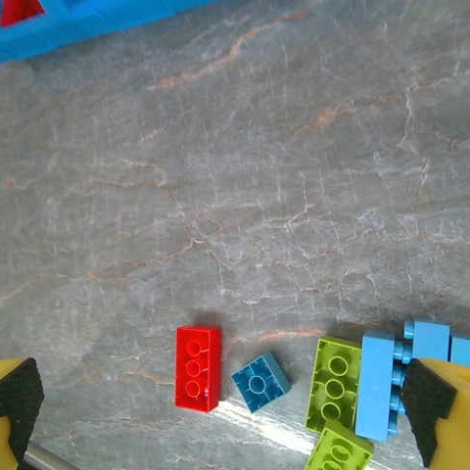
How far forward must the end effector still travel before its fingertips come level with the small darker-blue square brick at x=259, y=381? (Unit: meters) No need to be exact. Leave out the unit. 0.14
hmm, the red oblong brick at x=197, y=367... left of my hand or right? left
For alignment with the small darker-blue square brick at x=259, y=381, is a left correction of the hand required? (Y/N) N
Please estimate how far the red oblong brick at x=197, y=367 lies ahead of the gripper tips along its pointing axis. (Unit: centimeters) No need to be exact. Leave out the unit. 17
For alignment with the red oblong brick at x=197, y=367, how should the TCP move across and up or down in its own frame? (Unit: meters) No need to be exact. left 0.02 and down 0.17
